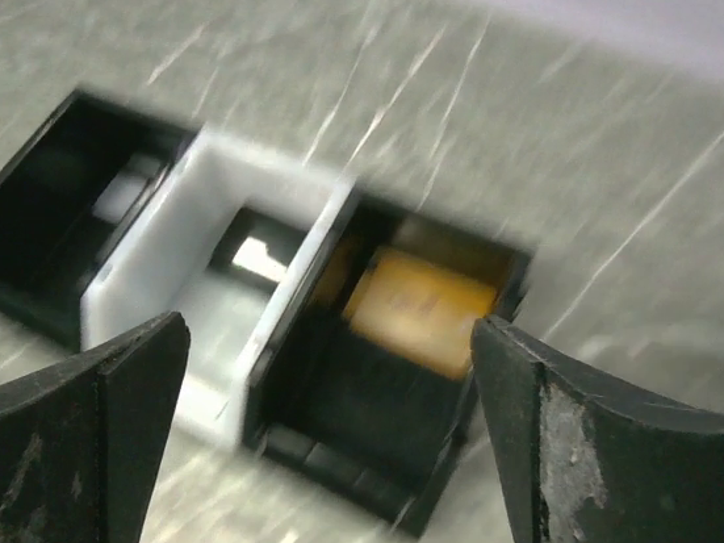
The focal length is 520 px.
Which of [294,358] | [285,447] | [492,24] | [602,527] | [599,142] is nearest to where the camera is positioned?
[602,527]

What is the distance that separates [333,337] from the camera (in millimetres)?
372

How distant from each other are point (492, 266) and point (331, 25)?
0.32 meters

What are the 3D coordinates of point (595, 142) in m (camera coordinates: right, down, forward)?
(0.195, -0.108, 0.432)

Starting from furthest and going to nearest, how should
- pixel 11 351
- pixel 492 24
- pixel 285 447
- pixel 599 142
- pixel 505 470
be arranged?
1. pixel 492 24
2. pixel 599 142
3. pixel 11 351
4. pixel 285 447
5. pixel 505 470

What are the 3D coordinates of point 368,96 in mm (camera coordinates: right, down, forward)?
(6, -160, 469)

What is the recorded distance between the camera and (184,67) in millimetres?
500

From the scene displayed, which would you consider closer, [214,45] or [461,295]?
[461,295]

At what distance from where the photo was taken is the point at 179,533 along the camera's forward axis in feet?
1.07

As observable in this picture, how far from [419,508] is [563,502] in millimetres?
216

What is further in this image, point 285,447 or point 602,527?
point 285,447

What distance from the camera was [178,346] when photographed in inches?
5.52

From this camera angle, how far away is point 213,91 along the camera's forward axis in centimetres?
48.5

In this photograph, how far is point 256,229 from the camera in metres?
0.41

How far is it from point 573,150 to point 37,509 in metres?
0.44

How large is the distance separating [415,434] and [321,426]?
63 mm

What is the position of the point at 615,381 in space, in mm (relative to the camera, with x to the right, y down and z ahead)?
(45, 20, 94)

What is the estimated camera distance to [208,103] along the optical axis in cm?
47.9

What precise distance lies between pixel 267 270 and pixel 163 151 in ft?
0.43

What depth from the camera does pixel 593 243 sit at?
0.39 meters

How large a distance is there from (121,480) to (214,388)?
26.7 centimetres

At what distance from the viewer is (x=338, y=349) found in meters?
0.37

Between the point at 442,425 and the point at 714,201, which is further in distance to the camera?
the point at 714,201
